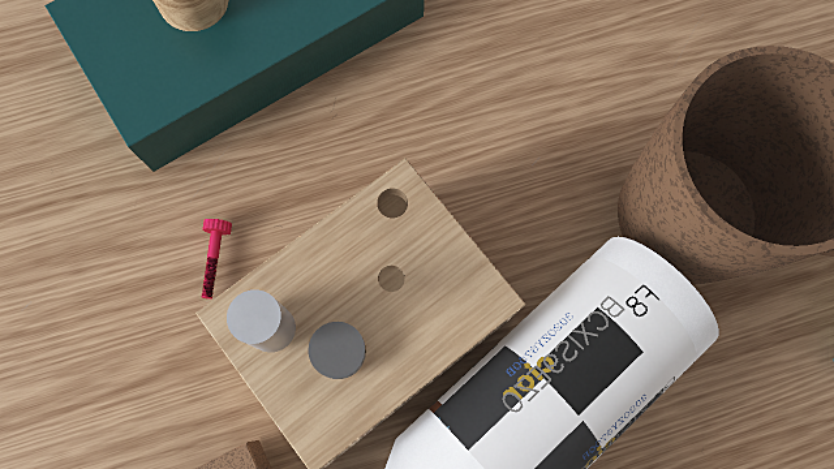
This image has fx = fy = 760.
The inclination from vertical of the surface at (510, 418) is 76 deg.
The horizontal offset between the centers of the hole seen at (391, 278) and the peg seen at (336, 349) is 4 centimeters.
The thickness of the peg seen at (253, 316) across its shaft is 2 centimeters.
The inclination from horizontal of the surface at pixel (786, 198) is 85 deg.
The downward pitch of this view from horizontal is 77 deg.
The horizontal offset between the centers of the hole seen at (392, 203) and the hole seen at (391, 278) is 3 centimeters.
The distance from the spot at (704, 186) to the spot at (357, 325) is 21 centimeters.
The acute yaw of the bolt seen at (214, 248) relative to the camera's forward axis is 1 deg.
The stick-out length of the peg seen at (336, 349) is 1 centimeter.
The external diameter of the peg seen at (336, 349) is 2 centimeters.
